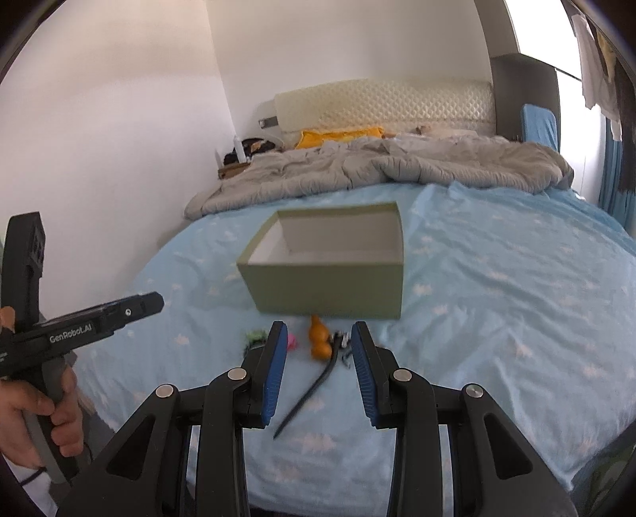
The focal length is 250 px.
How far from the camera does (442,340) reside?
0.289m

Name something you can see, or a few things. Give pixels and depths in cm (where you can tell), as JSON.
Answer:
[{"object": "black cord", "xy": [313, 389]}, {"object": "green open box", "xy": [330, 286], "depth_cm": 32.6}, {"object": "orange gourd pendant", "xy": [320, 338], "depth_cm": 31.5}]

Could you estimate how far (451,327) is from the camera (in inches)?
11.91

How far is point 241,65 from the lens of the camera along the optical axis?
147.9 centimetres

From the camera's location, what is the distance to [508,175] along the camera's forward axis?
600 millimetres

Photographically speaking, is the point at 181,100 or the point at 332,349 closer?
the point at 332,349

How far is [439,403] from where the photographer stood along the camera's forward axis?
64 mm

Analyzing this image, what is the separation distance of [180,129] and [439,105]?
180.2 centimetres

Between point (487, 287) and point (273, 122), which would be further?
point (273, 122)

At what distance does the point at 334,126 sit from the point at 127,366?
183.3cm

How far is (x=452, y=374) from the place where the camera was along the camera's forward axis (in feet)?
0.791

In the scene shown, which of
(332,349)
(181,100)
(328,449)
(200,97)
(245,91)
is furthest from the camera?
(245,91)

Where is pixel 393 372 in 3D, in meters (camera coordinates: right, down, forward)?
(0.028, 0.039, 0.080)

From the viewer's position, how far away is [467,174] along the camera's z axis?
2.118 feet

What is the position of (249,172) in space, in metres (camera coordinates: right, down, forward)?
(-0.328, -0.456, 1.116)

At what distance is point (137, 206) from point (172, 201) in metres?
0.275

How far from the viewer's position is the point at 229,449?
45 millimetres

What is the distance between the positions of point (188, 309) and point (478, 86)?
7.071 ft
